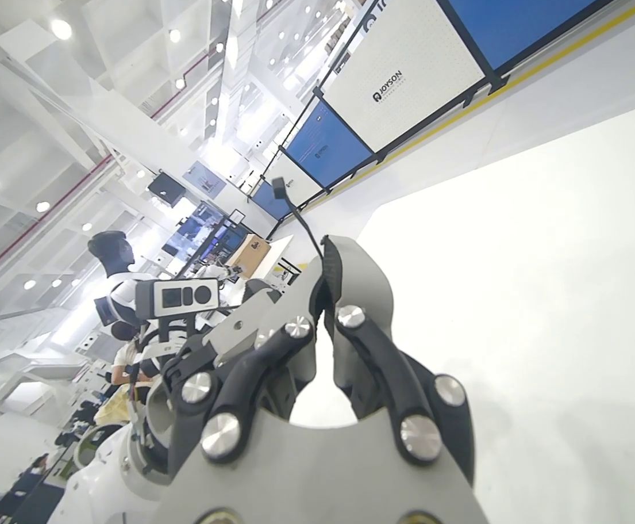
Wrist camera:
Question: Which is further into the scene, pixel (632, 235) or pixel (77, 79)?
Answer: Pixel (77, 79)

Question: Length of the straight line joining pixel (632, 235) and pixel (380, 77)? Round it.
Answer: 258 cm

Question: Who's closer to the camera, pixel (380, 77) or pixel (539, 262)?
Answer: Pixel (539, 262)

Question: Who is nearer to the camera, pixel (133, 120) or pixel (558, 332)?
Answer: Pixel (558, 332)

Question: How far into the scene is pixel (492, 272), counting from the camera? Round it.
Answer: 31 cm

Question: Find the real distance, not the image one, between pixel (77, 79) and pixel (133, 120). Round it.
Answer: 82 cm

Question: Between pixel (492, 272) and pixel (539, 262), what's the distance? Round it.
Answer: 5 cm

